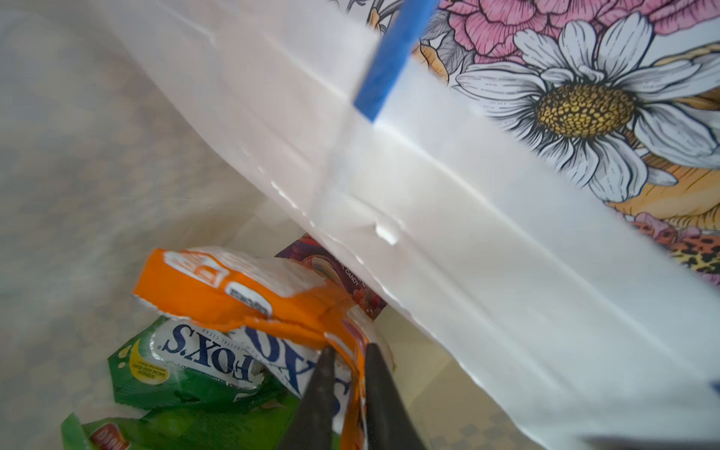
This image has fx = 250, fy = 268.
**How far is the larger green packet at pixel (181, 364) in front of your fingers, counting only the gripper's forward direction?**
The larger green packet at pixel (181, 364): 2.5 in.

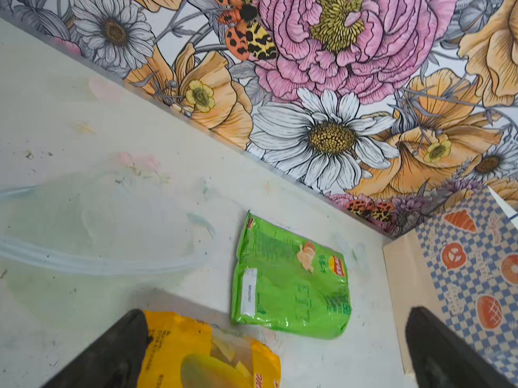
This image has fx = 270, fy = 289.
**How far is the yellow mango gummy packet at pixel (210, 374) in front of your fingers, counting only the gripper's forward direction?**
The yellow mango gummy packet at pixel (210, 374): 3.2 in.

